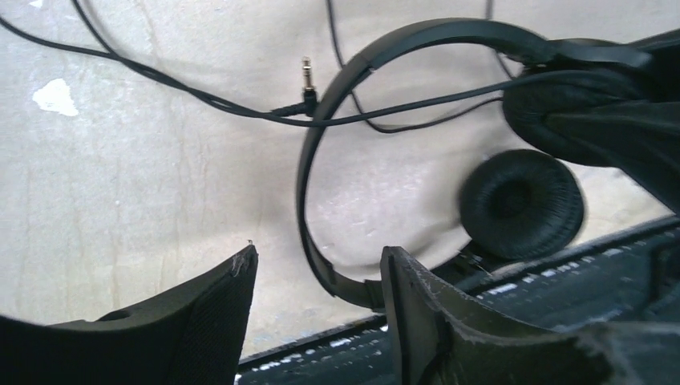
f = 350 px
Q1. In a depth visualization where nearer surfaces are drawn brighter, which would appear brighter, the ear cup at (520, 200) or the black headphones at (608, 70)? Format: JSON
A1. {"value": "the black headphones"}

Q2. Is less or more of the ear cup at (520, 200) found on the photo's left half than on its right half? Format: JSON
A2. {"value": "less"}

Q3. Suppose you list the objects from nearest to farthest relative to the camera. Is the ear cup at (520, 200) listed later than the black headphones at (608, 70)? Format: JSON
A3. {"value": "yes"}

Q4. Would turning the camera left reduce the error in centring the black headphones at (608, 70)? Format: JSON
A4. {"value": "no"}

